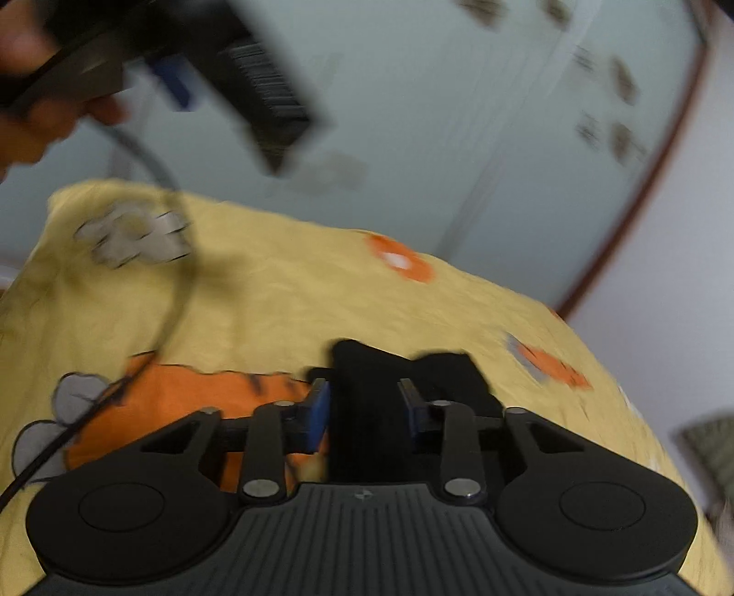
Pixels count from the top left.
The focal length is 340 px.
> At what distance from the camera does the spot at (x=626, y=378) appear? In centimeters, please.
103.9 cm
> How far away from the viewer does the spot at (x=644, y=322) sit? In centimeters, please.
100.3 cm
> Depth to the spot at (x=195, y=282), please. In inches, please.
9.0 in
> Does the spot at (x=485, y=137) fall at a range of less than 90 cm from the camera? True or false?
true
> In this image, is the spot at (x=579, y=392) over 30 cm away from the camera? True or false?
true
